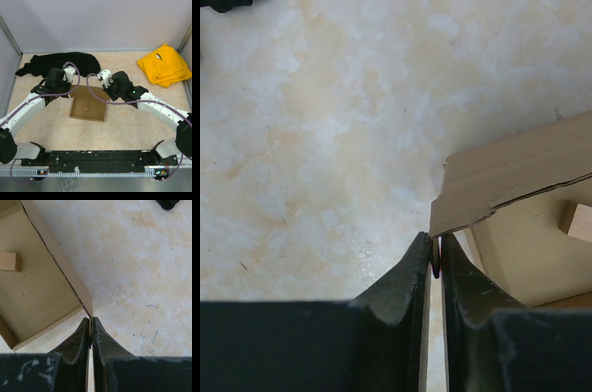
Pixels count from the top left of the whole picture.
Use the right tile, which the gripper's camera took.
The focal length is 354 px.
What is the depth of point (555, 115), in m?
0.269
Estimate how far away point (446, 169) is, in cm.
27.1
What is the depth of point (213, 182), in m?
0.300
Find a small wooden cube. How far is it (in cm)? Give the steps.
Position in the image: (585, 223)
Edges: (578, 238), (589, 205)
Apparent size = √((589 - 578)² + (238 - 205)²) = 35 px
True size ≈ 2.5 cm
Depth = focal length × true size / apparent size = 354 × 2.5 / 35 = 25.3 cm
